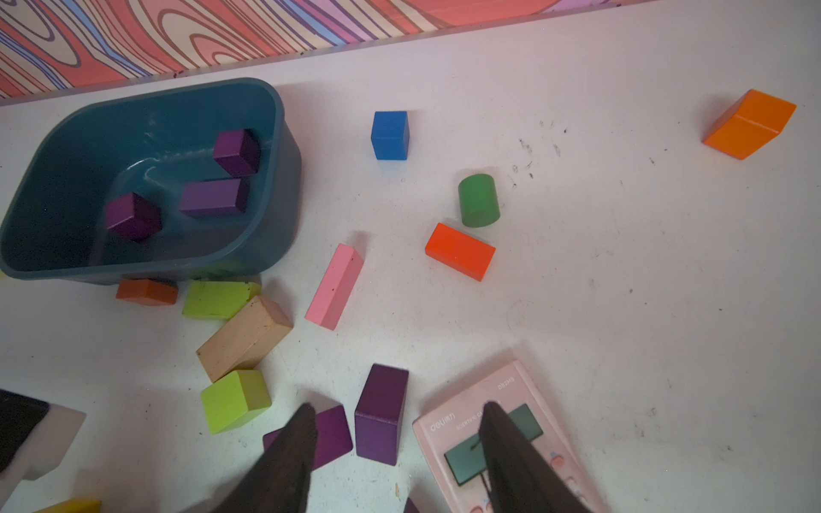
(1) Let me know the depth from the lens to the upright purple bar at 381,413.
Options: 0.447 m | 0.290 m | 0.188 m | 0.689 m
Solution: 0.188 m
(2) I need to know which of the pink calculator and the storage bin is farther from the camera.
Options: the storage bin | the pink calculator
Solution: the storage bin
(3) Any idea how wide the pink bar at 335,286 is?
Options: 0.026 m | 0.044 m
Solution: 0.026 m
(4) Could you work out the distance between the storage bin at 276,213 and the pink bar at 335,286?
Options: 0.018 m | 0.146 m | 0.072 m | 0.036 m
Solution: 0.072 m
